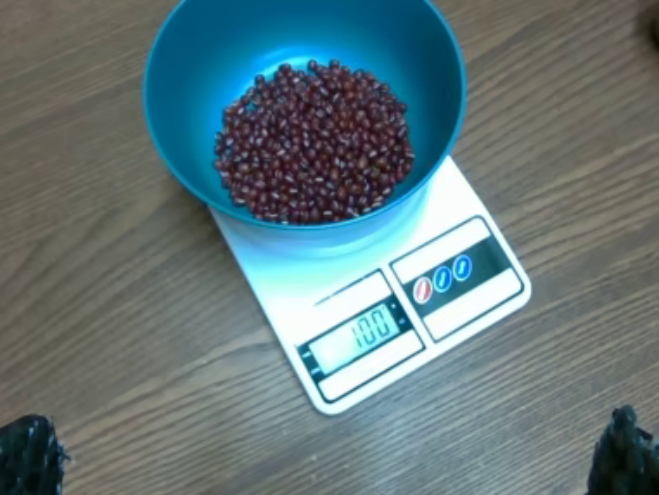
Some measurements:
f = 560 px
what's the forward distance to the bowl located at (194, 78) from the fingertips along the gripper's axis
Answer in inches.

10.6

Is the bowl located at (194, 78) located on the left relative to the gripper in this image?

yep

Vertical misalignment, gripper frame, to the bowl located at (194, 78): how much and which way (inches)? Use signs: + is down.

-0.7

